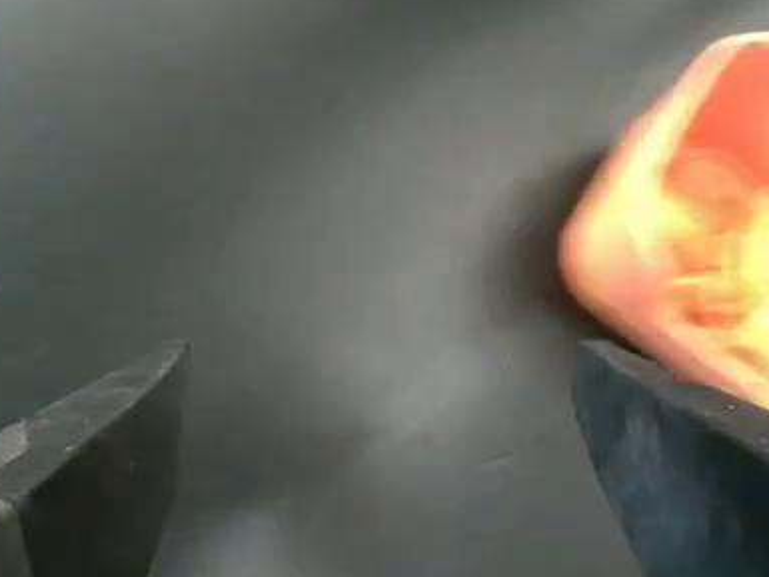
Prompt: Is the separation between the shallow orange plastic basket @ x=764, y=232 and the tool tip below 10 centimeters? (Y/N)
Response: N.

